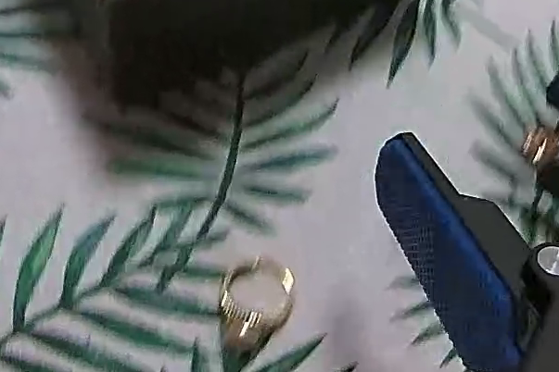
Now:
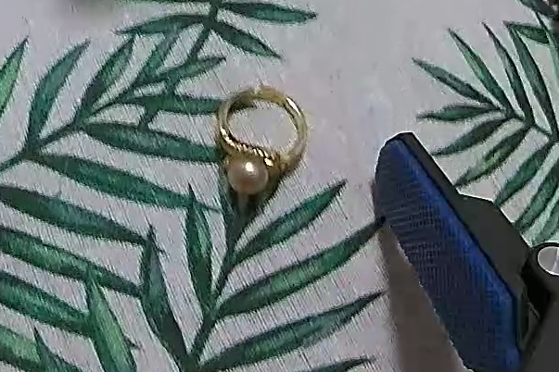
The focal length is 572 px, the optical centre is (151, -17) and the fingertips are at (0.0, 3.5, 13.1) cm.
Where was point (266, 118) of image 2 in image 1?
[262, 284]
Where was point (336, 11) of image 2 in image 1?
[328, 191]
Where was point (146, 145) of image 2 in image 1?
[162, 304]
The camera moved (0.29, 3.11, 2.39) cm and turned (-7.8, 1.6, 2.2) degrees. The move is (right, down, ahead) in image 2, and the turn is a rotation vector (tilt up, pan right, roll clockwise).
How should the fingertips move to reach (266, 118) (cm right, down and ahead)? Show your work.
In image 1: (262, 284)
Lens distortion: too large to triangulate
Estimated depth ≈ 12.5 cm
Right of the camera = (x − centre x) × depth ÷ focal length = (266 − 151) × 12.5 ÷ 572 = 2.5 cm
Down from the camera = (y − centre y) × depth ÷ focal length = (118 − (-17)) × 12.5 ÷ 572 = 3.0 cm
Offset = (right, down, depth) − fingertips = (2.5, 3.0, 12.5) − (0.0, 3.5, 13.1) = (2.5, -0.5, -0.6) cm
Would closing now pinch that exact spot? maybe
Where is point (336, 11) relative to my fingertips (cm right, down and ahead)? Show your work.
In image 1: (328, 191)
Lens distortion: too large to triangulate
Estimated depth ≈ 14.1 cm
Right of the camera = (x − centre x) × depth ÷ focal length = (336 − 151) × 14.1 ÷ 572 = 4.6 cm
Down from the camera = (y − centre y) × depth ÷ focal length = (11 − (-17)) × 14.1 ÷ 572 = 0.7 cm
Offset = (right, down, depth) − fingertips = (4.6, 0.7, 14.1) − (0.0, 3.5, 13.1) = (4.6, -2.8, 1.0) cm
Would closing now pinch that exact spot? no
